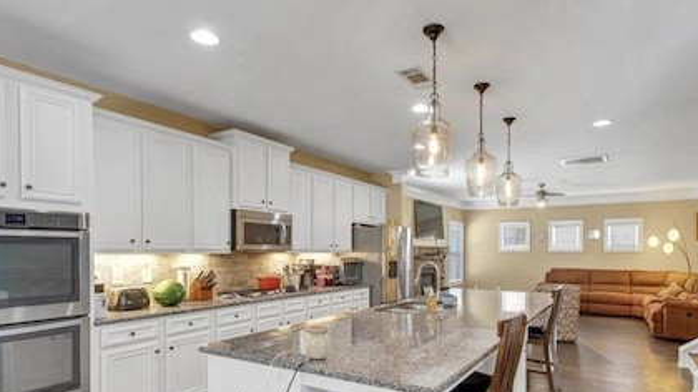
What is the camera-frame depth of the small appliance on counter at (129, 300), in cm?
329.2
